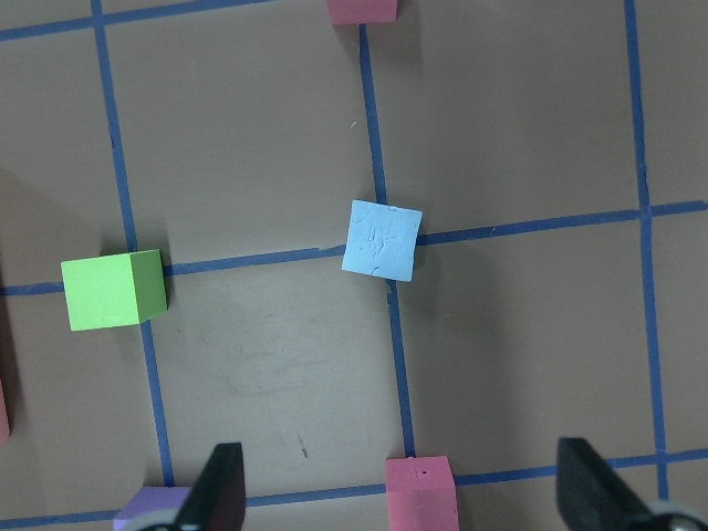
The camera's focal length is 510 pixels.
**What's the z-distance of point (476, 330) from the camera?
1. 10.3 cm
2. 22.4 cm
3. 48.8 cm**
3

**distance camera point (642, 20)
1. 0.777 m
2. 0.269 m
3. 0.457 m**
3

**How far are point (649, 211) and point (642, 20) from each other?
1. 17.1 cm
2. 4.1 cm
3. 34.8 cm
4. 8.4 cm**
1

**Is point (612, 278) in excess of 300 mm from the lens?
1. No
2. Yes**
2

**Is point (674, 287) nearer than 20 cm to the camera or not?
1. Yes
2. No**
2

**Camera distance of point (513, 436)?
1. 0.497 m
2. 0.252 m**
1

